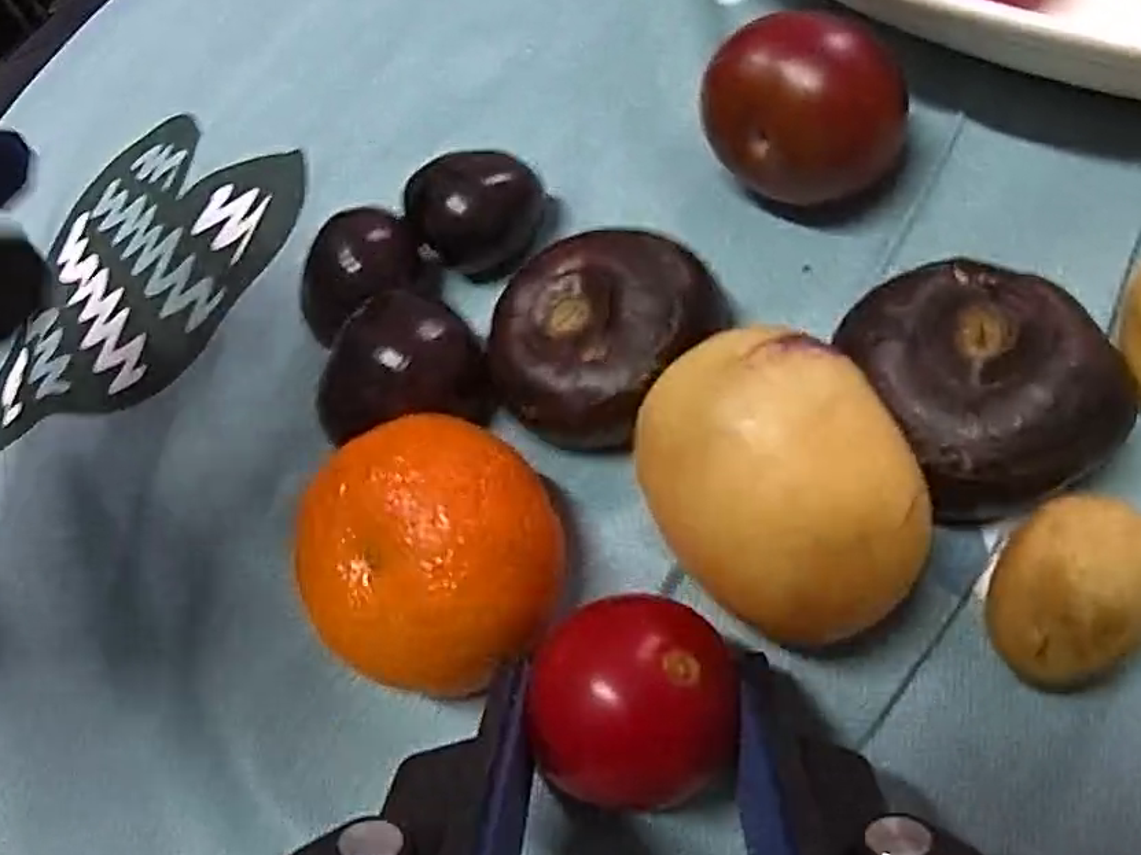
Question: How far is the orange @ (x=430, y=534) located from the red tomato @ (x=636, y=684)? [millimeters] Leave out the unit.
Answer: 36

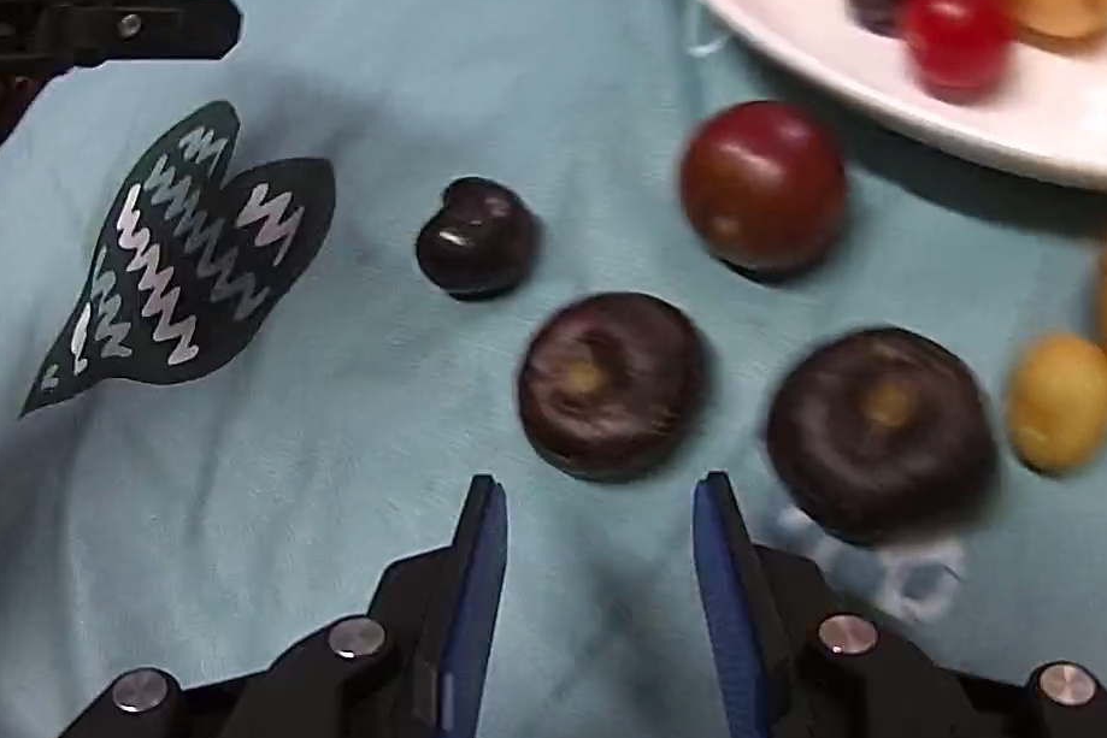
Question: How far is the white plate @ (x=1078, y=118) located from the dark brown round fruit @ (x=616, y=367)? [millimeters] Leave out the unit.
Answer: 140

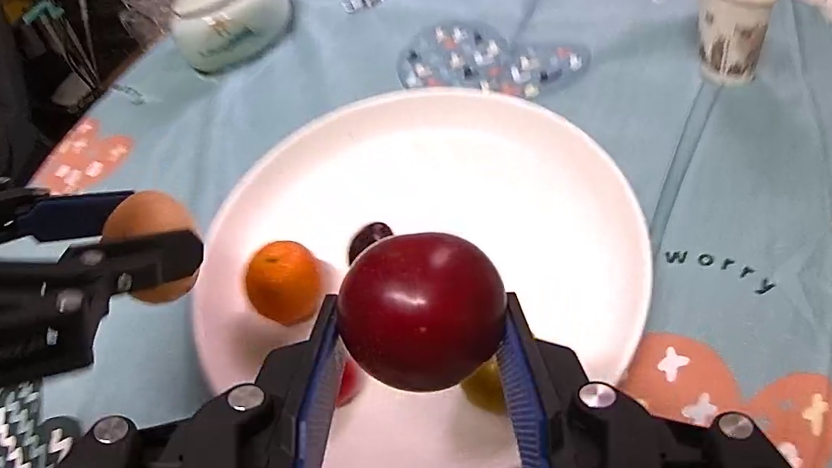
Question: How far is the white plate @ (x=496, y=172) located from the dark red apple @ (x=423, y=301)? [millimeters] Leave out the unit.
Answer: 209

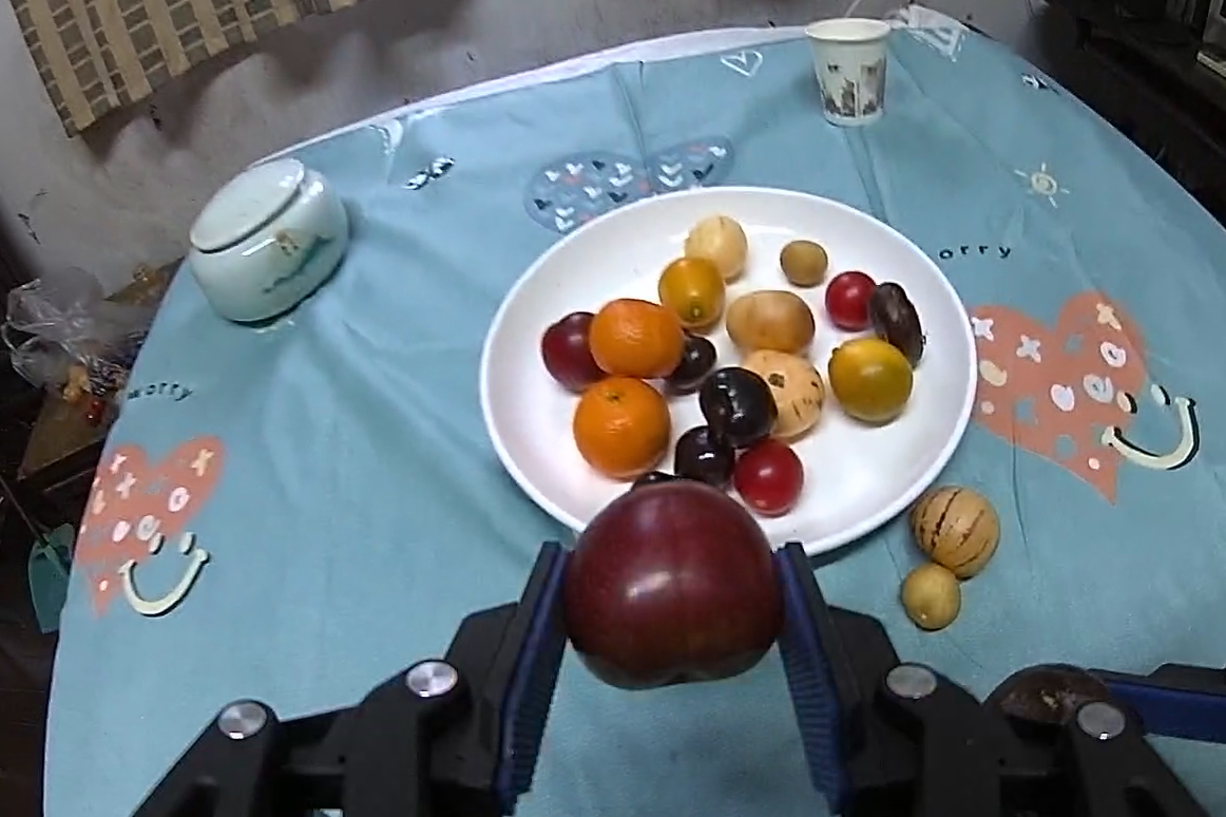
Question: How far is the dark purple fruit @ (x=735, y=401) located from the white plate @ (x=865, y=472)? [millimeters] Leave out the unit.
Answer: 77

